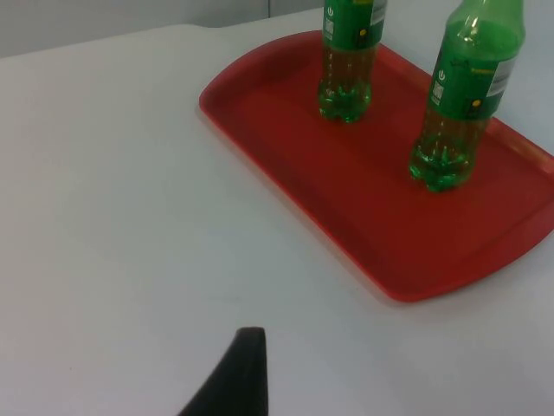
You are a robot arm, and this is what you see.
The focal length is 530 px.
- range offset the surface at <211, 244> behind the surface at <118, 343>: 0.066 m.
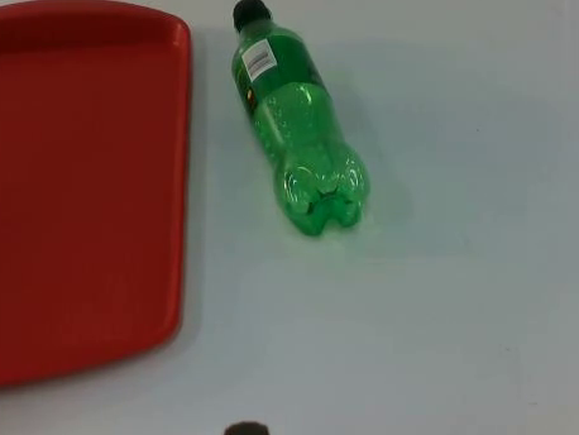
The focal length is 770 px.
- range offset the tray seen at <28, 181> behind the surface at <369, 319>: 0.106 m.
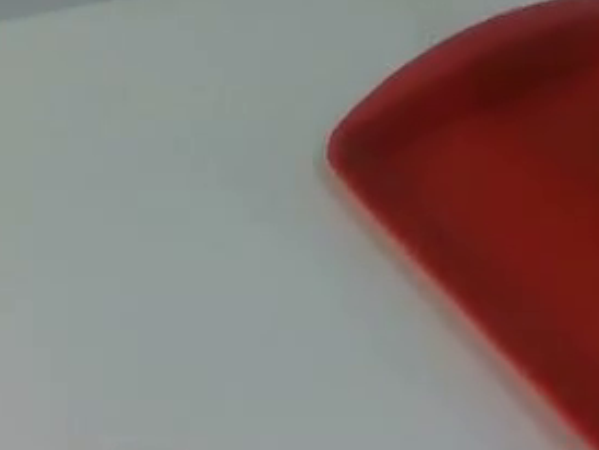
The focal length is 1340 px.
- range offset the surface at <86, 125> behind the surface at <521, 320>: 0.117 m.
